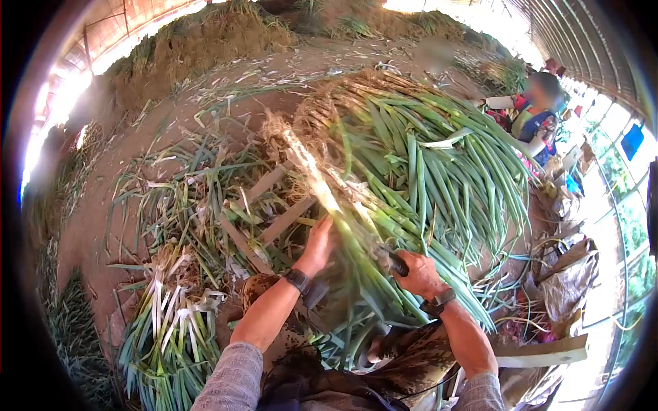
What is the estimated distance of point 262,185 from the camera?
745 mm

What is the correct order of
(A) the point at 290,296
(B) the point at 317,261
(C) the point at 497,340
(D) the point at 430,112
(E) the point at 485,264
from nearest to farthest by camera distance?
1. (A) the point at 290,296
2. (B) the point at 317,261
3. (D) the point at 430,112
4. (C) the point at 497,340
5. (E) the point at 485,264

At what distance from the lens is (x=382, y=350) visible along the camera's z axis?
2.168 ft

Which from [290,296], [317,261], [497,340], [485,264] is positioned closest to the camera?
[290,296]

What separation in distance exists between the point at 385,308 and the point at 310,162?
1.543 ft

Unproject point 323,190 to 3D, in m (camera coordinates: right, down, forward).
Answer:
(-0.048, -0.043, 0.495)

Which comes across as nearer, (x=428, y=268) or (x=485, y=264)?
(x=428, y=268)

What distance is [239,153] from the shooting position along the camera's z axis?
3.948 feet

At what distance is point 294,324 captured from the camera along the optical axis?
0.456 meters

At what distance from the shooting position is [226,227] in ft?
2.185

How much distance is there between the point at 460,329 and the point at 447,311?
0.173ft

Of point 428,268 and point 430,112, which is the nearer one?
point 428,268

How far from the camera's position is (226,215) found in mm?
674

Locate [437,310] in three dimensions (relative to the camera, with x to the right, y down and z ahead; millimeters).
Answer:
(203, 221, 386)

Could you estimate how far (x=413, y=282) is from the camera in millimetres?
436

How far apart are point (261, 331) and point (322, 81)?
6.561 ft

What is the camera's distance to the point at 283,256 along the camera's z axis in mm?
930

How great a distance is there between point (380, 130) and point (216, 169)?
94.1cm

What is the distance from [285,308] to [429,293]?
0.310 meters

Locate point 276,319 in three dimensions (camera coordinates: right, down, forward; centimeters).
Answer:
(-13.5, 22.3, 36.7)

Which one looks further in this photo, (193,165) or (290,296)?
(193,165)

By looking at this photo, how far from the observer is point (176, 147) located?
1156 mm

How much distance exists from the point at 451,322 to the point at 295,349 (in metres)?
0.376
